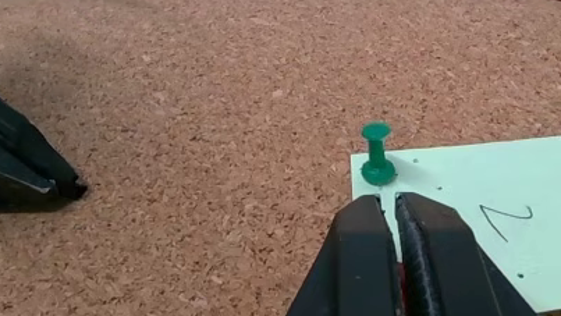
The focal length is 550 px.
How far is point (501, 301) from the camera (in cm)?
7.1
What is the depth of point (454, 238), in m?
0.080
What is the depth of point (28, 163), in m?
0.125
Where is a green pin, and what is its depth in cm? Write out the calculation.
Pixel: (379, 170)
Edge pixels: (378, 123), (378, 184)
Size in the image = 184 − 123 = 61 px
Actual size ≈ 1.4 cm
Distance = focal length × actual size ÷ size in the image = 550 × 1.4 ÷ 61 = 12.6 cm
